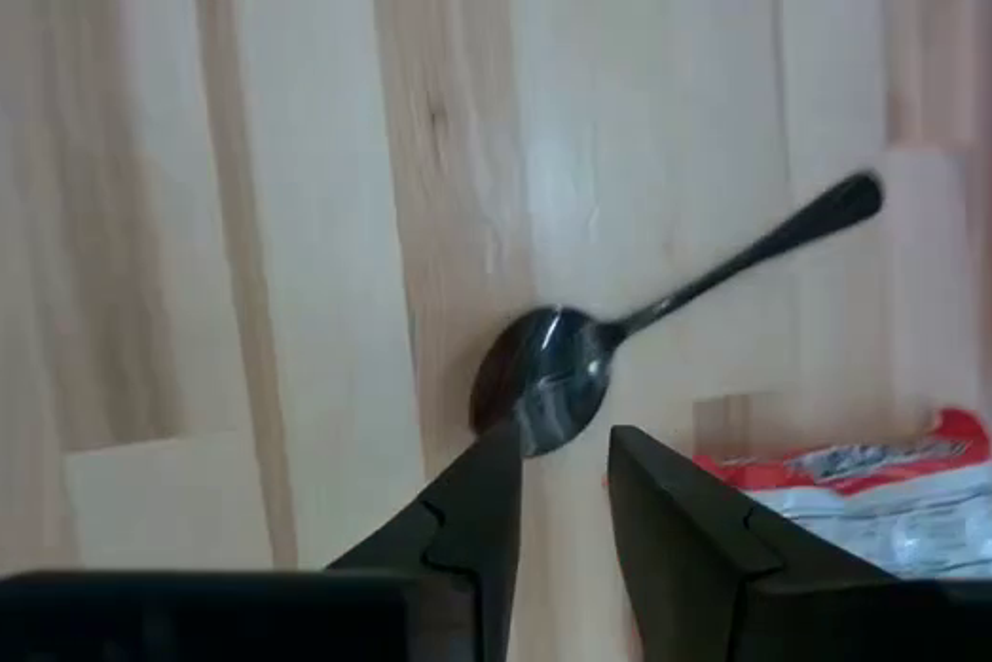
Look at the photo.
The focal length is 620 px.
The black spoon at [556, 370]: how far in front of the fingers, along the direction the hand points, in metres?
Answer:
0.060 metres.
